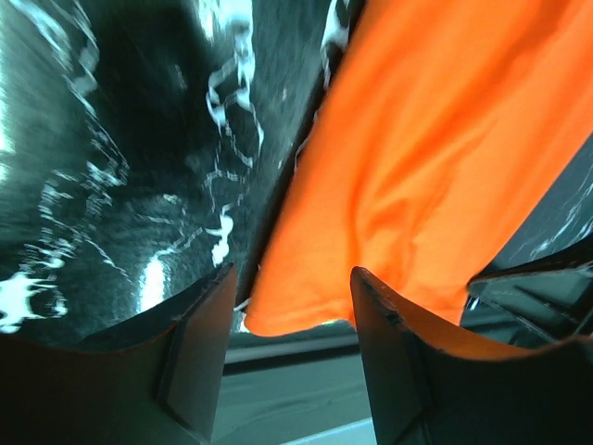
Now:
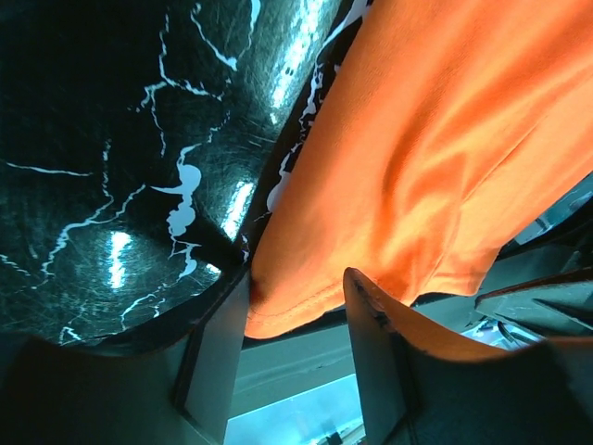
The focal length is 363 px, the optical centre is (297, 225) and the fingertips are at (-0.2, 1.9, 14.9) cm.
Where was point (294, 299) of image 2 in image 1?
[288, 304]
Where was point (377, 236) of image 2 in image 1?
[350, 260]
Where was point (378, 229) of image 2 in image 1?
[350, 254]
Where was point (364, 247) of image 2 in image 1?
[341, 269]
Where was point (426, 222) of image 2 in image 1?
[387, 250]
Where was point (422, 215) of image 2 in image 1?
[382, 244]
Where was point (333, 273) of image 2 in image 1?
[319, 290]
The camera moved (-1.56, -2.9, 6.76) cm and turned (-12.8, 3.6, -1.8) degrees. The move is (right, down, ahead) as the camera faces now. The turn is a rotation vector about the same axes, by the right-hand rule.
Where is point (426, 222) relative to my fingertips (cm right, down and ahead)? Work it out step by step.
Match in image 1: (387, 250)
Lens distortion: small
Corrected for the turn = (387, 250) rotated by (12.8, -3.6, 1.8) degrees = (364, 171)
Disparity in x = 364 - 426 = -62 px
Pixels from centre = 364 - 297 = 67 px
Depth = (focal length * move right - pixels from centre * move ahead) / disparity = (363 * (-1.56) - 67 * 6.76) / (-62) = (-566.28 - 452.92) / (-62) = -1019.2 / (-62) = 16.4 cm
Right of the camera = (x - centre x) * depth / focal length = (426 - 297) * 16.4 / 363 = 5.8 cm
Down from the camera = (y - centre y) * depth / focal length = (222 - 225) * 16.4 / 363 = -0.1 cm
Offset = (right, down, depth) - fingertips = (5.8, -0.1, 16.4) - (-0.2, 1.9, 14.9) = (6.0, -2.0, 1.5) cm
Would closing now pinch that exact spot? no
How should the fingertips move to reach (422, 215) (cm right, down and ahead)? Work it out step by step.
Match in image 1: (382, 244)
Lens distortion: small
Corrected for the turn = (382, 244) rotated by (12.8, -3.6, 1.8) degrees = (360, 165)
Disparity in x = 360 - 422 = -62 px
Pixels from centre = 360 - 297 = 63 px
Depth = (focal length * move right - pixels from centre * move ahead) / disparity = (363 * (-1.56) - 63 * 6.76) / (-62) = (-566.28 - 425.88) / (-62) = -992.16 / (-62) = 16.0 cm
Right of the camera = (x - centre x) * depth / focal length = (422 - 297) * 16.0 / 363 = 5.5 cm
Down from the camera = (y - centre y) * depth / focal length = (215 - 225) * 16.0 / 363 = -0.4 cm
Offset = (right, down, depth) - fingertips = (5.5, -0.4, 16.0) - (-0.2, 1.9, 14.9) = (5.7, -2.3, 1.1) cm
Would closing now pinch that exact spot? no
